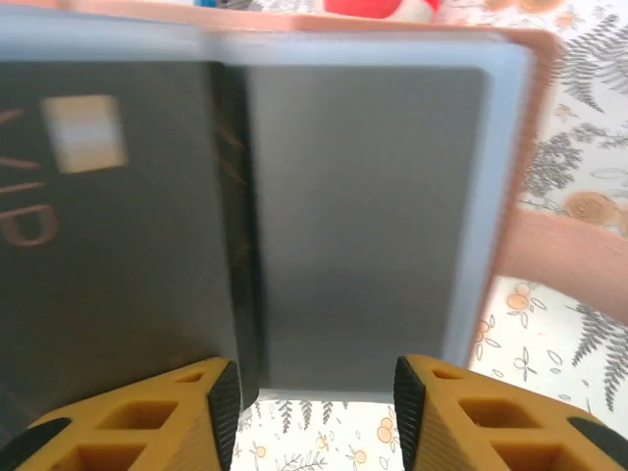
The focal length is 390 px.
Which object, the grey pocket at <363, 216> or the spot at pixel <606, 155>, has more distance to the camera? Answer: The spot at pixel <606, 155>
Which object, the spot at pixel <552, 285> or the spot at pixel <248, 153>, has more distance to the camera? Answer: The spot at pixel <552, 285>
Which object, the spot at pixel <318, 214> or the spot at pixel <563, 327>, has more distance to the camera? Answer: The spot at pixel <563, 327>
